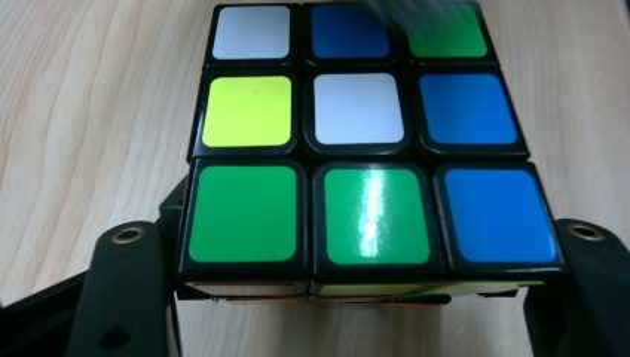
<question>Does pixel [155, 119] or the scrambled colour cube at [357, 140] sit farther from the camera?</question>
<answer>pixel [155, 119]</answer>
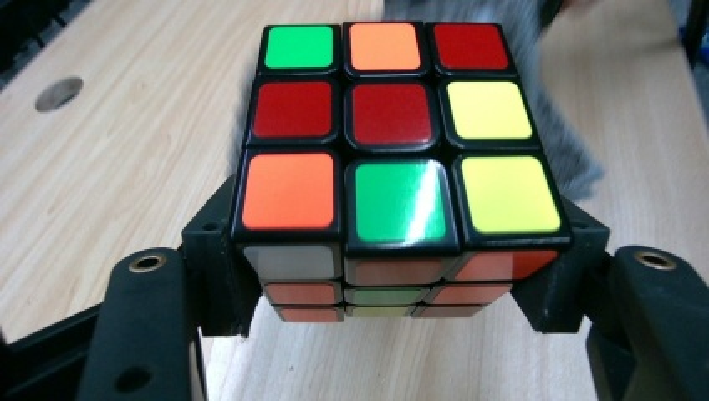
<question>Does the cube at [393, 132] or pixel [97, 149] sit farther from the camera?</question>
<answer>pixel [97, 149]</answer>
